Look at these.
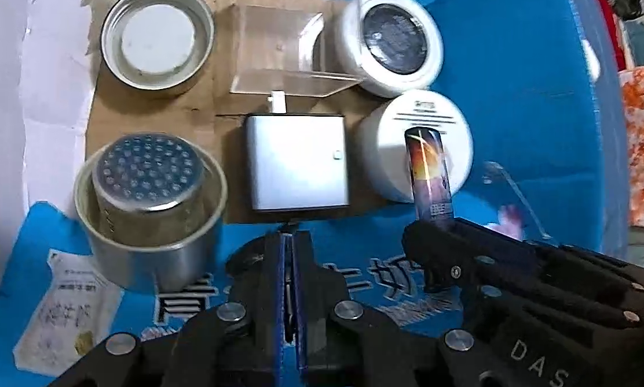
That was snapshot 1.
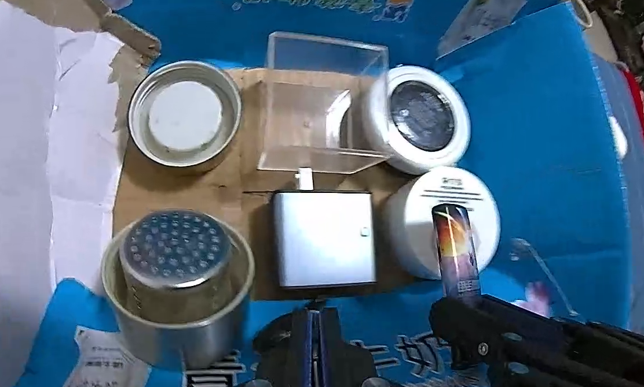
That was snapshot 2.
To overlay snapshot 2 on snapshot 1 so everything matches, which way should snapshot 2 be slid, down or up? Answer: up
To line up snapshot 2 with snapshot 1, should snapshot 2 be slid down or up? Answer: up
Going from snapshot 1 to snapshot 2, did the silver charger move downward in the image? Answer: yes
